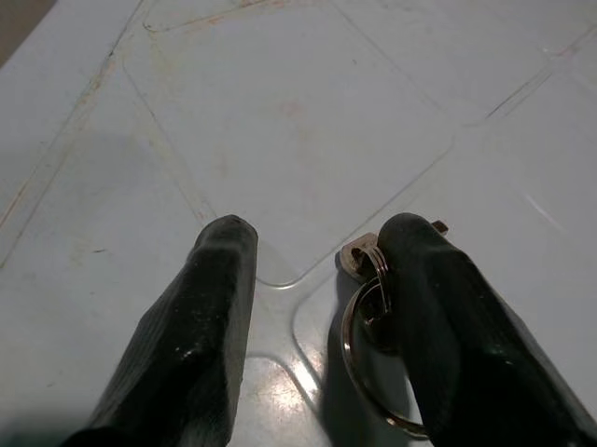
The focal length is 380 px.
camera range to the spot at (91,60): 0.129 meters
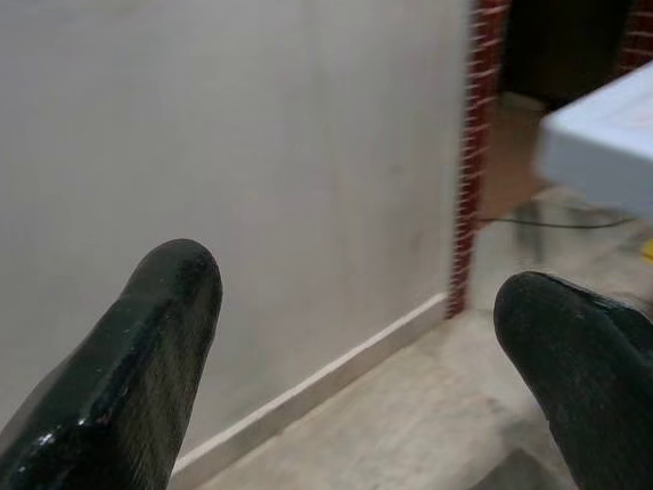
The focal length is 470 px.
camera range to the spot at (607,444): 0.068 meters
